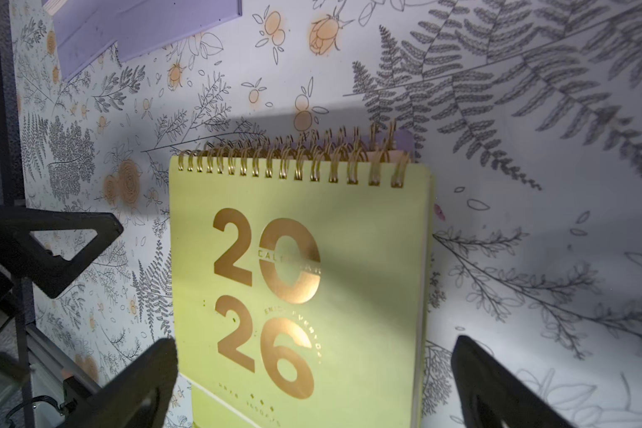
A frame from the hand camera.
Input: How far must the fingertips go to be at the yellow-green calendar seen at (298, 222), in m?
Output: About 0.047 m.
